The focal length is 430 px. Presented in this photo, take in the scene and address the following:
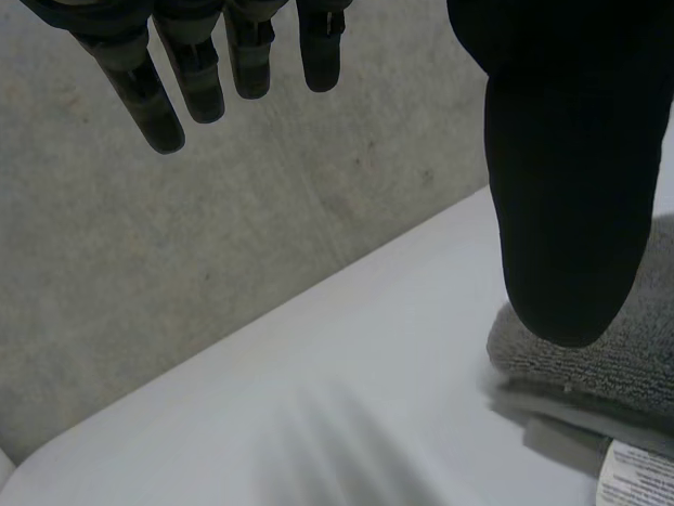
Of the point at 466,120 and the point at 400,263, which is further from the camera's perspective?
the point at 466,120

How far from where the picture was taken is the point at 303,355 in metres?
0.509

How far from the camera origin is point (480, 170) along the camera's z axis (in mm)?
809

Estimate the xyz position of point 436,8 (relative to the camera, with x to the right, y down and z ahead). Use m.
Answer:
(0.173, -0.428, 0.737)

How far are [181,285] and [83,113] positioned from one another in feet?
0.907

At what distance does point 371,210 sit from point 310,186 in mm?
117

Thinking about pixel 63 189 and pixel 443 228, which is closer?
pixel 63 189

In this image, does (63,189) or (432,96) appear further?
(432,96)

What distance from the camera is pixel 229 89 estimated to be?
0.639 metres

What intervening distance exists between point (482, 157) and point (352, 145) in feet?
0.881

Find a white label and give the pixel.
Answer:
(631,479)

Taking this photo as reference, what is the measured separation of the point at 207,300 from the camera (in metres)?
0.668

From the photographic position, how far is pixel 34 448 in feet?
1.987

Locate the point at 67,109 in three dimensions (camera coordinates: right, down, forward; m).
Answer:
(-0.368, -0.196, 0.577)

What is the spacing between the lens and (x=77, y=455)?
523 mm

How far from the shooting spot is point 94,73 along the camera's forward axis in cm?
58.2

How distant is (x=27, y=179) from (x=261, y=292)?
360 mm

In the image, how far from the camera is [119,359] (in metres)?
0.635
